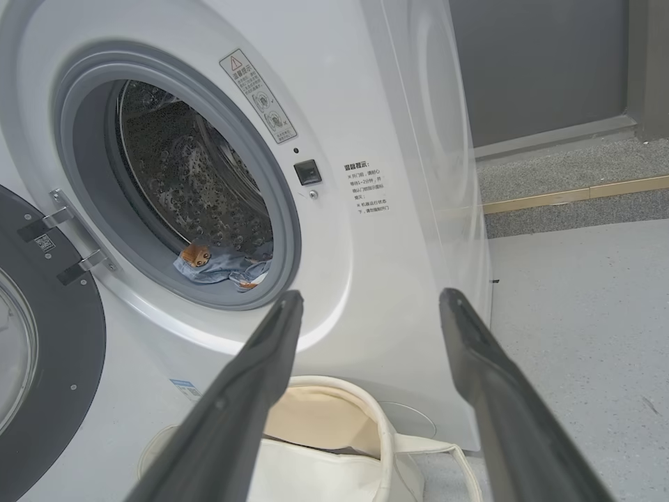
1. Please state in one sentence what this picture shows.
The picture shows a front-loading washing machine with its door open, viewed from above a two-fingered gripper, with a pale fabric container in front of it.
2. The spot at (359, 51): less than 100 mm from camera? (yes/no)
No
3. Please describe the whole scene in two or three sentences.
A white front-loading washing machine stands on a light grey floor with its round door swung open to the left, and a blue cloth item with an orange-brown animal face lies at the opening of its drum. A cream-coloured, open-topped container with a strap sits in front of the machine. Two dark gripper fingers extend into view from the bottom of the image.
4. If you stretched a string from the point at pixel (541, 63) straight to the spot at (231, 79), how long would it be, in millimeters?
1040 mm
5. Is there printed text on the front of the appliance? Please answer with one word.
Yes
